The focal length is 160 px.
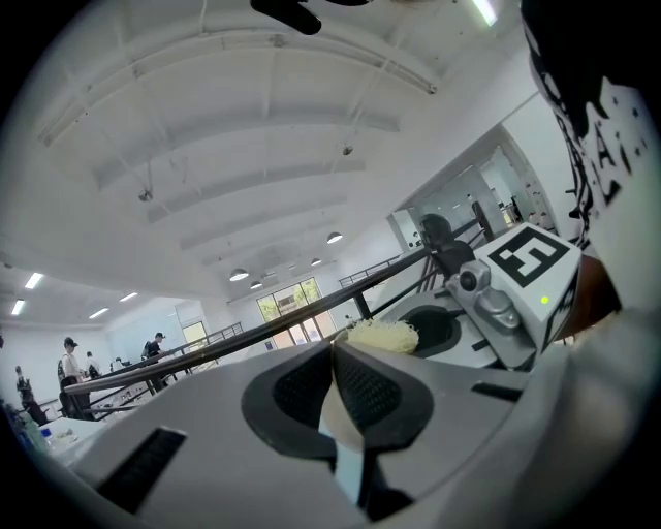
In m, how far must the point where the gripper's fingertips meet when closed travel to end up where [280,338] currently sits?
8.573

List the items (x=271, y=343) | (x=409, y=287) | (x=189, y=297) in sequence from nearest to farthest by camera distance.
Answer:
(x=409, y=287)
(x=189, y=297)
(x=271, y=343)

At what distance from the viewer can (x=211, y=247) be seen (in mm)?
4171

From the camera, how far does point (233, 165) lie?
2.418 meters

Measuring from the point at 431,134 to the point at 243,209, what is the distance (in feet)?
15.390

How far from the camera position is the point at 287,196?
3.980 metres

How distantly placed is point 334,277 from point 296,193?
4.850m

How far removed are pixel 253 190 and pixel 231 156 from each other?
103.4cm

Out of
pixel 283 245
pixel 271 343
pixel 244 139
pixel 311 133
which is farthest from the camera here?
pixel 271 343

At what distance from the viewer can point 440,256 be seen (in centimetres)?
79.5

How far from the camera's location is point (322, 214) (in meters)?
5.453

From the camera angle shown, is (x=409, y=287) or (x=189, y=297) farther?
(x=189, y=297)

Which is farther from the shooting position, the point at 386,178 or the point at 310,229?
the point at 310,229

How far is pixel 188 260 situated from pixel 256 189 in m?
3.202

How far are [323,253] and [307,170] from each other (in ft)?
14.896

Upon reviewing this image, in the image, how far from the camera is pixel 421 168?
9.800 ft

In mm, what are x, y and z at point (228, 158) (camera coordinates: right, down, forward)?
(-1794, -1900, 2206)

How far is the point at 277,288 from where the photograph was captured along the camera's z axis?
7215mm

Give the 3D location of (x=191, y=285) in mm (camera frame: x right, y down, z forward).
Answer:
(-4145, 630, 3821)

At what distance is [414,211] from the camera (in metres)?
5.095

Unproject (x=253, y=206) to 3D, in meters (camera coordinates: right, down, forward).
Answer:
(-1.966, -1.526, 3.711)

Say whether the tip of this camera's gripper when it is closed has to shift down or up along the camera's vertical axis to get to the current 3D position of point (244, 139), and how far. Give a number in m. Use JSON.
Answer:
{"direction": "up", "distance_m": 2.126}

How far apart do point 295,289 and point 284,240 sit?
2576 mm

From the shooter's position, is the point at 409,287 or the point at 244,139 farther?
the point at 244,139

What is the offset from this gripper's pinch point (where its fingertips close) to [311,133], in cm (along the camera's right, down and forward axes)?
(-34.6, -252.3, 233.5)

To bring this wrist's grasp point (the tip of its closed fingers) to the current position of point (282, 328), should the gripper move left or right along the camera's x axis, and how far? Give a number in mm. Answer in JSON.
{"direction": "left", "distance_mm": 253}

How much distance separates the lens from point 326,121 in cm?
213.9
